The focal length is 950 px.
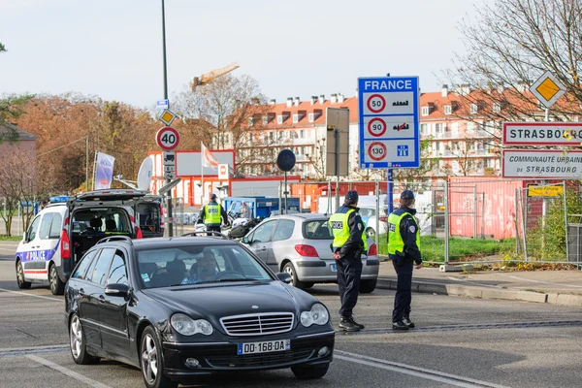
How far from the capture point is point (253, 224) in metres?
31.4

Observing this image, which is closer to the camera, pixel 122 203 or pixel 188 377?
pixel 188 377

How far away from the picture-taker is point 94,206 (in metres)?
17.7

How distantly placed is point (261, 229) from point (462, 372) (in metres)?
9.93

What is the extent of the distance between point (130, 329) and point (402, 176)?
40149 millimetres

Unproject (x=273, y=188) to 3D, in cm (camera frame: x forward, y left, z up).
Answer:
(6156, 117, 35)

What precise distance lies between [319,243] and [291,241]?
558 millimetres

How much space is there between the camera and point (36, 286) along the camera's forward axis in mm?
20969

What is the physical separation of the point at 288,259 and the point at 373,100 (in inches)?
296

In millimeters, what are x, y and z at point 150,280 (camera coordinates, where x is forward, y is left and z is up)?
(8875, 1316, -815)

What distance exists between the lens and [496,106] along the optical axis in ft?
91.9

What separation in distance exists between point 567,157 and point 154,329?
45.8 feet

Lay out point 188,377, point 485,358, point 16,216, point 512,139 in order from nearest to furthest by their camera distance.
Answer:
point 188,377
point 485,358
point 512,139
point 16,216

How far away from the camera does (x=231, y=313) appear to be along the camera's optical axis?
7.91 metres

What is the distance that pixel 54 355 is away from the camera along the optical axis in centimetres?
1055

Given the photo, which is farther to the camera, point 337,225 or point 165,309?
point 337,225

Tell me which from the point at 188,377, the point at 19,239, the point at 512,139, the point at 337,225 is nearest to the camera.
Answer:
the point at 188,377

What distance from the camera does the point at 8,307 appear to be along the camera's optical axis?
52.7 ft

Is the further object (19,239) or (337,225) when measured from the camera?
(19,239)

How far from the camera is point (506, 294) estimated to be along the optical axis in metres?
16.0

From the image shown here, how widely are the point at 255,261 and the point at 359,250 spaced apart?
8.97 feet

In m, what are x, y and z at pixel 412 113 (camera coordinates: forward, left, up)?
(23.62, -3.04, 2.00)

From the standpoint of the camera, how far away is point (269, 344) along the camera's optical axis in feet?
25.9
